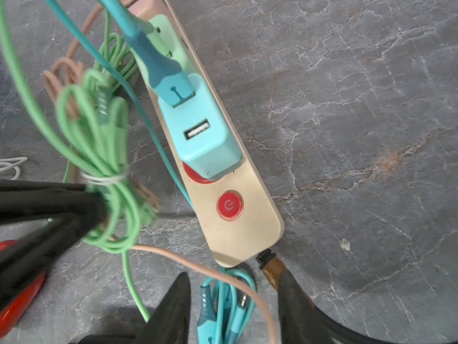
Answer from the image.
Which gripper-frame move puts the fingers right at the teal charger at (204, 140) (cm)? Leave out the unit. Positive means left and down and forward. -> (1.1, -5.3, 2.3)
